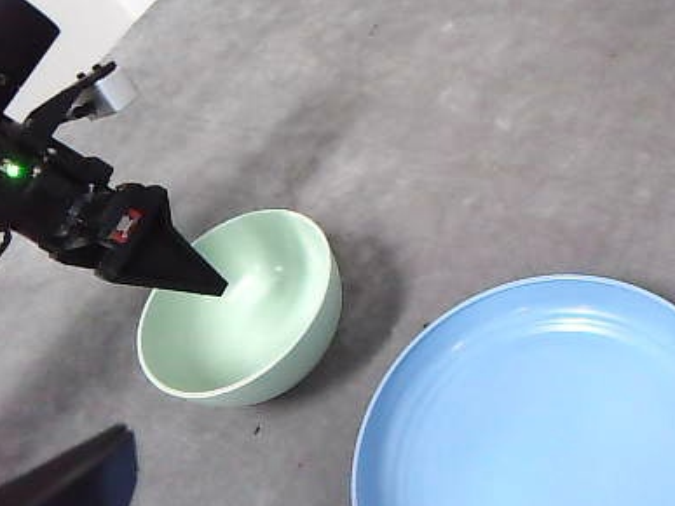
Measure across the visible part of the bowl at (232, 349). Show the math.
True size ≈ 13.3 cm
Opposite edges: (177, 397), (317, 227)
Size in pixels = √((317 - 177)² + (397 - 227)²) = 220 px
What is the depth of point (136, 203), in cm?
45.7
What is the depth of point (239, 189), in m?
0.630
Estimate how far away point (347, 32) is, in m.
0.704
